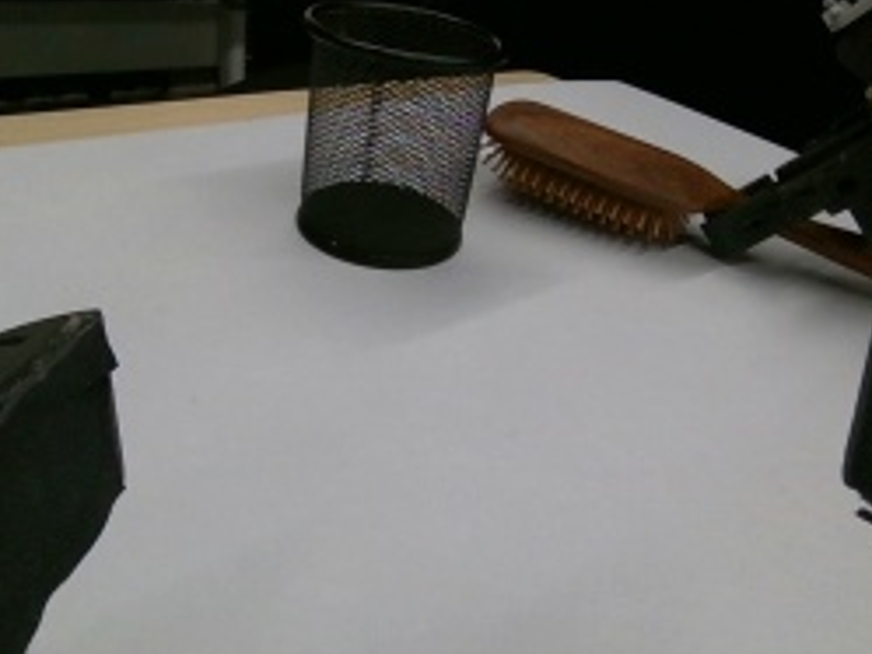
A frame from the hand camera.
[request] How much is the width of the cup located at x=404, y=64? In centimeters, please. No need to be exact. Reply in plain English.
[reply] The real width of the cup located at x=404, y=64 is roughly 8 centimeters.
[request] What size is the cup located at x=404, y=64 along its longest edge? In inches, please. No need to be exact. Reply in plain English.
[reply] Taking its longest dimension, the cup located at x=404, y=64 measures about 5 inches.
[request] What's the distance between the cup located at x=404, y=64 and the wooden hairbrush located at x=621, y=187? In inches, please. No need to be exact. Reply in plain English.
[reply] The segment joining the cup located at x=404, y=64 and the wooden hairbrush located at x=621, y=187 has a length of 6 inches.
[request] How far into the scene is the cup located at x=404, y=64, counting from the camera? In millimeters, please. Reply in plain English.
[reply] The cup located at x=404, y=64 sits 300 millimeters from the camera.
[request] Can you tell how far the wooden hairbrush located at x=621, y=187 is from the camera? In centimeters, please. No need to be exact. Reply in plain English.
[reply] Looking through the camera, the wooden hairbrush located at x=621, y=187 is about 40 centimeters away.
